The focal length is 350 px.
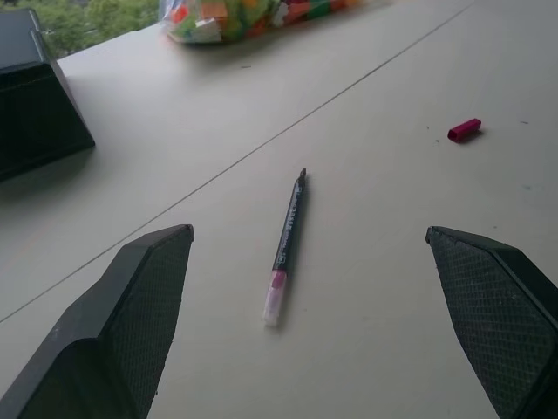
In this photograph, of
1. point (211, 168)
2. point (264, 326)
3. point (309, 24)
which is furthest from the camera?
point (309, 24)

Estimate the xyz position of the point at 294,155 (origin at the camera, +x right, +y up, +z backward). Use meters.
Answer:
(0.012, 0.044, -0.275)

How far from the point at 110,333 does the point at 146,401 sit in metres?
0.02

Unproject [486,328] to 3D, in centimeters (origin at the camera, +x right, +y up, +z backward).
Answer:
(4.6, -2.6, -7.6)

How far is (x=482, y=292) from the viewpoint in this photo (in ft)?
0.25

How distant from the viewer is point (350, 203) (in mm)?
235

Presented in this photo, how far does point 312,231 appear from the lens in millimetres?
223

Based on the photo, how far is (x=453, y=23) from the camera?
42.7cm

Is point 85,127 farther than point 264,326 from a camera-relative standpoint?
Yes

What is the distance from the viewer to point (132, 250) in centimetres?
7.5

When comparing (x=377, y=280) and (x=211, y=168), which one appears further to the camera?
(x=211, y=168)

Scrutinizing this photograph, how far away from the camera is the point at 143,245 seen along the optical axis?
7.6cm

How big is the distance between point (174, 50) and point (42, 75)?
205mm

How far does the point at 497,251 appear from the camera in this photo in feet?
0.24

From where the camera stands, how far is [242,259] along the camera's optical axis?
0.21 m

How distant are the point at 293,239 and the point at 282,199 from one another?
0.118 feet

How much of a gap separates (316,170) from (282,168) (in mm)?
25

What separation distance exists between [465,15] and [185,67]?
1.191ft

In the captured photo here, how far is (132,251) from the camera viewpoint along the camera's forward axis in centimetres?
7.4

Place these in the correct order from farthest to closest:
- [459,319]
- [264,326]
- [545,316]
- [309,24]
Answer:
[309,24]
[264,326]
[459,319]
[545,316]

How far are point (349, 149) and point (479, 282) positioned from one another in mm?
209

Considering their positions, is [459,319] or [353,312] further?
[353,312]

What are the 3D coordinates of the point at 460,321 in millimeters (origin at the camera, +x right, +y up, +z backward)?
(46, -28, -86)
